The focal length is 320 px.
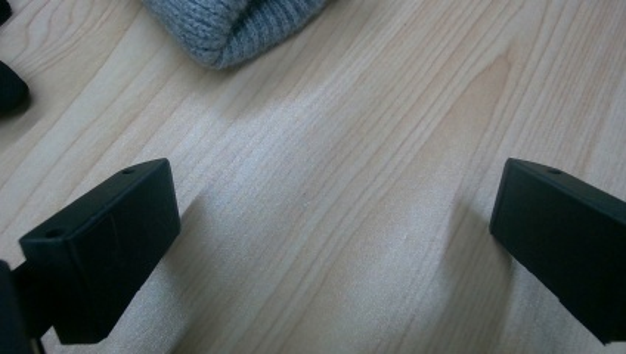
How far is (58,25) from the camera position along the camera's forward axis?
0.412 feet

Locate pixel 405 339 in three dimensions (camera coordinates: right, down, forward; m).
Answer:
(0.024, 0.043, 0.084)

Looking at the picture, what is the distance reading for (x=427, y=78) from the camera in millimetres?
117

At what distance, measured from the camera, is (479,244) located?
9.4 centimetres

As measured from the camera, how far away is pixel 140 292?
3.46 inches

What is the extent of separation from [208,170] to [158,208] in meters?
0.030

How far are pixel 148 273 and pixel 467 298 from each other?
0.268 feet

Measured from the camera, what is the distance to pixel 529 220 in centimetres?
7.3

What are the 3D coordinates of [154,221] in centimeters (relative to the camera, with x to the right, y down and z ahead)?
(-3.6, 1.0, 7.2)

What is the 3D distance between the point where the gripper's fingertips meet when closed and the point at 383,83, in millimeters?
39

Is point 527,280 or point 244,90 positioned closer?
point 527,280

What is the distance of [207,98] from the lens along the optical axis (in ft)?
0.369

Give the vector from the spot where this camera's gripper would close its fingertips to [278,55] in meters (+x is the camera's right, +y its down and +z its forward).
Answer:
(-0.023, -0.048, 0.009)

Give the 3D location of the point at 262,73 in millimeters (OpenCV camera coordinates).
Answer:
(-19, -38, 117)

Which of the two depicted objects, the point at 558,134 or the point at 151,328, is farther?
the point at 558,134

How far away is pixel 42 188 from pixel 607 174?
0.180 meters

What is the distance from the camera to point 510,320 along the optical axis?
86mm

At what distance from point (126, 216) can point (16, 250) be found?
5.9 centimetres

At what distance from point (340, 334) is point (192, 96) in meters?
0.090

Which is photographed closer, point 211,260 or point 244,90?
point 211,260

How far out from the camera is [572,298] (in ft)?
0.211

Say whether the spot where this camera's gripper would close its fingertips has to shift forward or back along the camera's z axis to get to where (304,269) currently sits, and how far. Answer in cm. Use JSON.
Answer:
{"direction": "back", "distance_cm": 2.1}

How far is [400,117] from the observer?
0.361 feet

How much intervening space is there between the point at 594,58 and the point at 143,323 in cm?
17.8

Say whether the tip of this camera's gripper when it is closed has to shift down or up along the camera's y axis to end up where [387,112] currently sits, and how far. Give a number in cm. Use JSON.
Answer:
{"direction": "up", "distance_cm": 2.4}
